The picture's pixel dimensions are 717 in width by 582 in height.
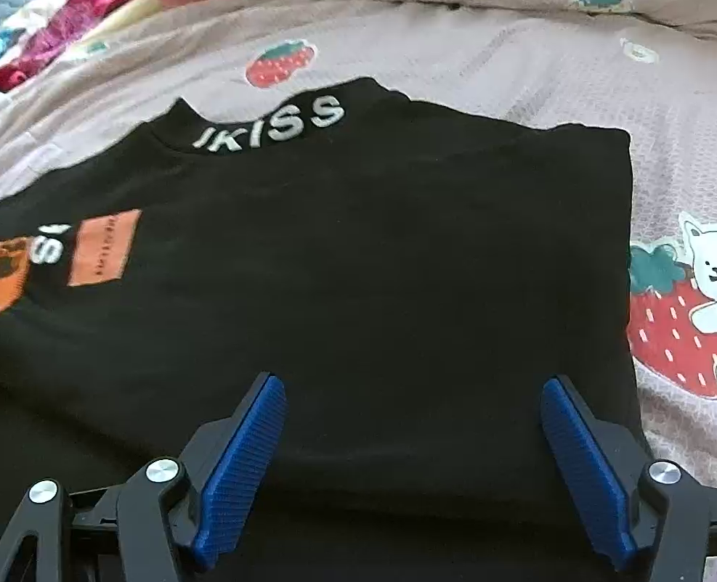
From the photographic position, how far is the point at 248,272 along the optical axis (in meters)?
0.179

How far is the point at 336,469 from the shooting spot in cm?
12.2

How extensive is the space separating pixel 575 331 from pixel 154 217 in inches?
8.07

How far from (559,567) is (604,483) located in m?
0.045

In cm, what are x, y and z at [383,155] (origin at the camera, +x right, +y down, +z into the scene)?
(1.1, -6.4, 20.3)

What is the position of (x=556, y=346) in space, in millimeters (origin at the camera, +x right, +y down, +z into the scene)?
(62, 18, 130)

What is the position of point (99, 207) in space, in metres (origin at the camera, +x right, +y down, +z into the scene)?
(-0.159, -0.048, 0.235)

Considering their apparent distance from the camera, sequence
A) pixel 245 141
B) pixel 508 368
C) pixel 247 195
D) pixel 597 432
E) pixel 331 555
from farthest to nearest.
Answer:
pixel 245 141
pixel 247 195
pixel 508 368
pixel 331 555
pixel 597 432

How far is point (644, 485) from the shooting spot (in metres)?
0.065

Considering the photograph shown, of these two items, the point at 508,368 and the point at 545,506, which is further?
the point at 508,368

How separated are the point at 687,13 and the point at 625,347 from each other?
1.095 feet

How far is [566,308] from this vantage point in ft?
0.446

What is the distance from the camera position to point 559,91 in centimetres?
22.5

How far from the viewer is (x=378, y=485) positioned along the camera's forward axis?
0.116 m

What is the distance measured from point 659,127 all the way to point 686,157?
1.12 inches

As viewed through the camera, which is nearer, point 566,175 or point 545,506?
point 545,506

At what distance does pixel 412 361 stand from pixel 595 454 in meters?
0.071

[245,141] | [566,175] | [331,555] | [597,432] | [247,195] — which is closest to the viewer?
[597,432]

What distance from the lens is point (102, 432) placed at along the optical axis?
0.467 ft

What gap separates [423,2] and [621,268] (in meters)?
0.314

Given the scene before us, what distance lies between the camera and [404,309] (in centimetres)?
15.3

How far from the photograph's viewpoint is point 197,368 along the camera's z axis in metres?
0.154

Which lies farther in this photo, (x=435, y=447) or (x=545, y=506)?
(x=435, y=447)
